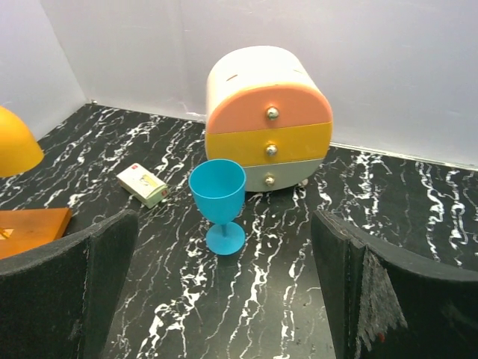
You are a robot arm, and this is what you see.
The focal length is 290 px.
What does the small white box measure across? Use millimeters. Tell me briefly. Something like 58 mm.
Estimate depth: the blue goblet. Use millimeters. Tell me briefly. Maybe 485 mm.
Estimate the distance between the camera and the small white box. Use millimeters. Tell me briefly. I'd say 631 mm.
